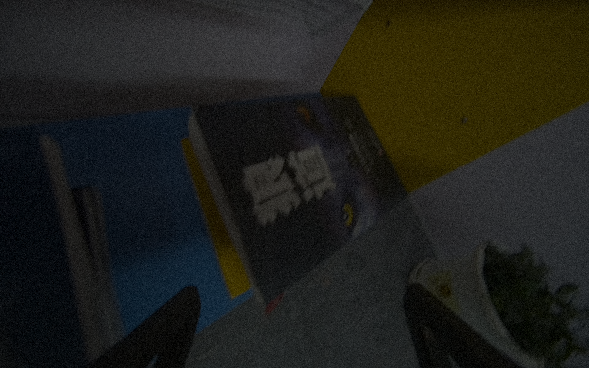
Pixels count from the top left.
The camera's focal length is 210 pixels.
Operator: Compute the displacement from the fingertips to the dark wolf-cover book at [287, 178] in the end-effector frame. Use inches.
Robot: 0.3 inches left, then 0.3 inches up, then 4.1 inches forward
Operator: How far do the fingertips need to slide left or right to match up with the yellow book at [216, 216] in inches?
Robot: 2.8 inches left
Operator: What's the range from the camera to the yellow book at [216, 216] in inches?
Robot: 7.3 inches
